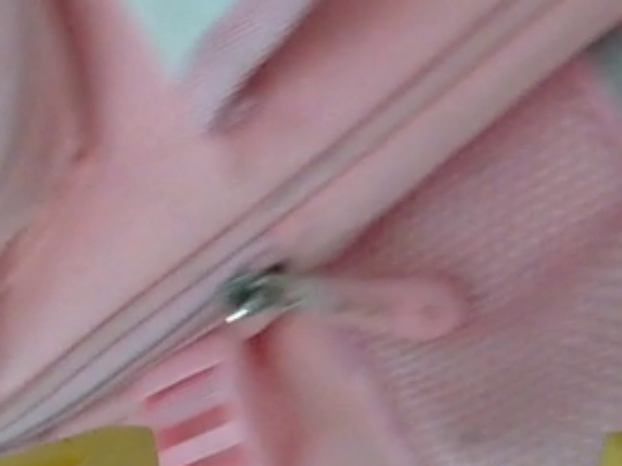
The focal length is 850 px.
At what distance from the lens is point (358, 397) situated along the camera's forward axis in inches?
6.73

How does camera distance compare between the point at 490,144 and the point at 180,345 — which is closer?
the point at 490,144

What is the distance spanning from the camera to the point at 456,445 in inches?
6.28

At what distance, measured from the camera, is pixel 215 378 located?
0.176 m

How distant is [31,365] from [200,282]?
0.179 ft

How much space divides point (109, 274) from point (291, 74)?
0.064 m

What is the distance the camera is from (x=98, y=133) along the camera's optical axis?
180mm

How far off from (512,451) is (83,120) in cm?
10.8

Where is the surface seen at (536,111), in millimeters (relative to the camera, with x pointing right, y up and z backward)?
(38, 21, -142)

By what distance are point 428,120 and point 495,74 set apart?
0.045ft

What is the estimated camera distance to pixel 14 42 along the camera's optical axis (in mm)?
174

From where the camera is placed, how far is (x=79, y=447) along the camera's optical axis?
8.9 cm

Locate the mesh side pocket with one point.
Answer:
(545, 295)

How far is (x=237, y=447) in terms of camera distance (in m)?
0.177

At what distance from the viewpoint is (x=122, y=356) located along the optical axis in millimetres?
187

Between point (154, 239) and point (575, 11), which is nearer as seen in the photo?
point (575, 11)

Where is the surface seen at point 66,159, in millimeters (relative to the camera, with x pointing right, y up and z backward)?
(-51, 16, -183)
